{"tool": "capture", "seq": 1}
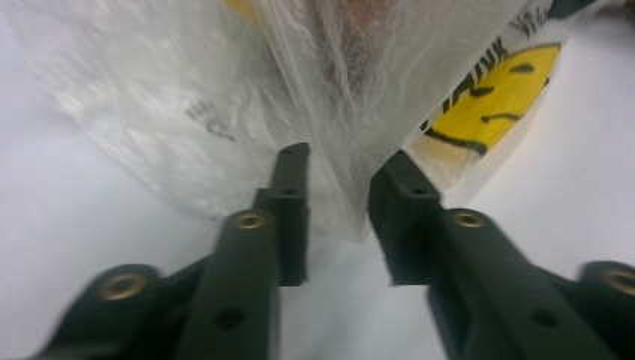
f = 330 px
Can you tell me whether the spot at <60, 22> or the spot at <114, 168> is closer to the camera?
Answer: The spot at <114, 168>
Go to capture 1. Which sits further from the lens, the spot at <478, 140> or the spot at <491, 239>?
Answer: The spot at <478, 140>
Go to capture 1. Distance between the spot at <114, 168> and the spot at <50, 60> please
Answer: ~6.4 centimetres
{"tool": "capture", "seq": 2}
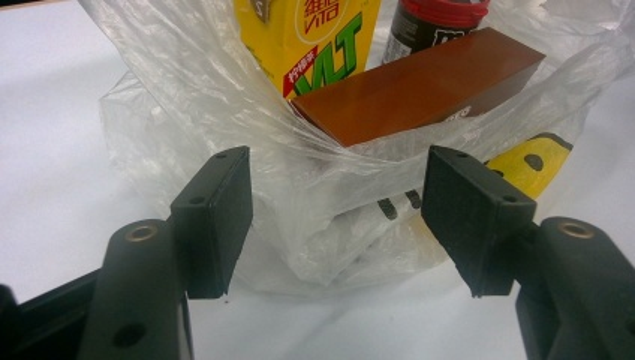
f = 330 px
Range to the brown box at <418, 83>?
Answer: ~18.3 centimetres
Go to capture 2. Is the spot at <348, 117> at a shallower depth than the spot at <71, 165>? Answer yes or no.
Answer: Yes
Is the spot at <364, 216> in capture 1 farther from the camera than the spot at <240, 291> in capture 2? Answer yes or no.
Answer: No
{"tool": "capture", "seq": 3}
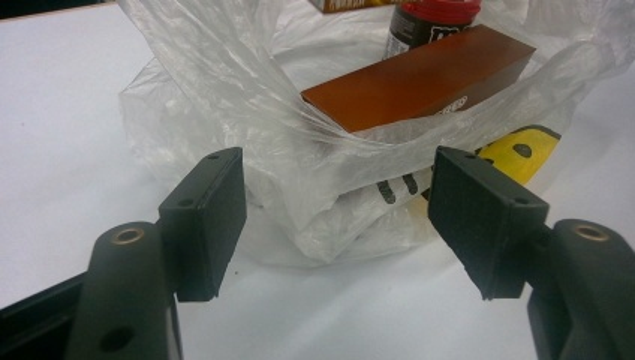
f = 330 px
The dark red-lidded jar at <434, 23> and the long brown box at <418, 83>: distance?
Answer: ~8.7 centimetres
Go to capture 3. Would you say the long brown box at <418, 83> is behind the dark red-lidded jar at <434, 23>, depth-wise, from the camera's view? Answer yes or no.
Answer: No
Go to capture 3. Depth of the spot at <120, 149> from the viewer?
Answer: ~21.8 centimetres
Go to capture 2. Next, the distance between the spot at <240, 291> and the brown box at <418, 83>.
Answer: ~14.6 centimetres
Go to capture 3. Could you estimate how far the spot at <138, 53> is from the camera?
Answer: ~30.3 centimetres
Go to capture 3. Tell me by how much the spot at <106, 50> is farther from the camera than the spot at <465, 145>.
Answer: ~13.5 centimetres
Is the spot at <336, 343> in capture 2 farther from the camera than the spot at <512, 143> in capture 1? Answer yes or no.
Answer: No
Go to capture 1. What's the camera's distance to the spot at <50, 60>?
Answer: ~14.5 centimetres
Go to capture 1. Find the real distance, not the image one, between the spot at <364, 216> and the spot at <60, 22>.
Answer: ~16.8 centimetres
